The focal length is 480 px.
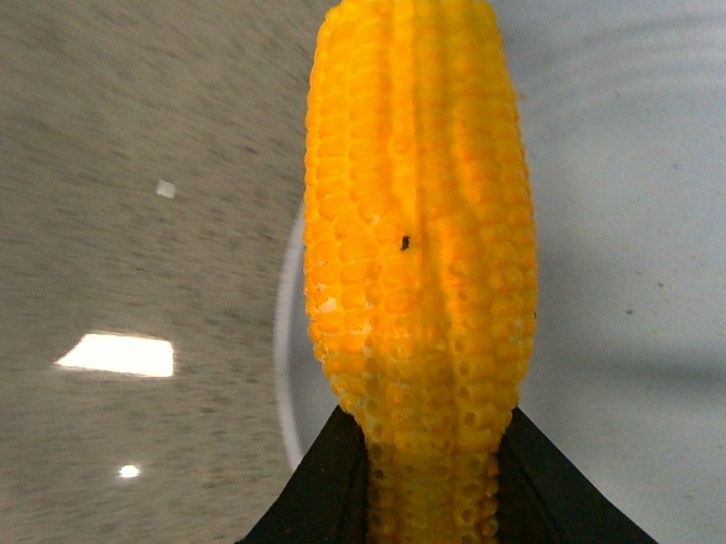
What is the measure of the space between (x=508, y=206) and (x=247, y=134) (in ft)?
0.39

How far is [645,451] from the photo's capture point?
0.14m

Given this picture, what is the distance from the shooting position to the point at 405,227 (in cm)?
7.5

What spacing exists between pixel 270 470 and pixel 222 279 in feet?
0.24

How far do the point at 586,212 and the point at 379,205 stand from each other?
0.09m

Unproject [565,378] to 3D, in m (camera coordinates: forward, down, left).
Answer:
(0.140, 0.032, -0.060)

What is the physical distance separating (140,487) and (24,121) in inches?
6.18

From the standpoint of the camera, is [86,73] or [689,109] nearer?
[689,109]

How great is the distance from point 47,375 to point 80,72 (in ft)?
0.41

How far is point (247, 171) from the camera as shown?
0.565ft

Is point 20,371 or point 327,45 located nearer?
point 327,45

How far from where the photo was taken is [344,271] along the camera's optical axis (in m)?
0.08

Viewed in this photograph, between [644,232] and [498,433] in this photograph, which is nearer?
[498,433]

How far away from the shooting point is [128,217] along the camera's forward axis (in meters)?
0.19

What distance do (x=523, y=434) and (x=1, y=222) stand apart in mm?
224

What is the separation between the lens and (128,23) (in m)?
0.18

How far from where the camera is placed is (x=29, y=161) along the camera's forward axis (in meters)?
0.20

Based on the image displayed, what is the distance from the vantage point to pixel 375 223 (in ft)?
0.25

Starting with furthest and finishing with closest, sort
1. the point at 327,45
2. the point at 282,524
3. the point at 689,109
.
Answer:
the point at 689,109
the point at 327,45
the point at 282,524

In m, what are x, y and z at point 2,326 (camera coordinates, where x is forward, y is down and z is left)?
(0.204, 0.023, 0.155)

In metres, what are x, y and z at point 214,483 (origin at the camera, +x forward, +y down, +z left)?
(0.180, 0.081, 0.057)

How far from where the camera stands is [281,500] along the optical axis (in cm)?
6.6

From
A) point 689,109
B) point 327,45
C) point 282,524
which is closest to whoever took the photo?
point 282,524
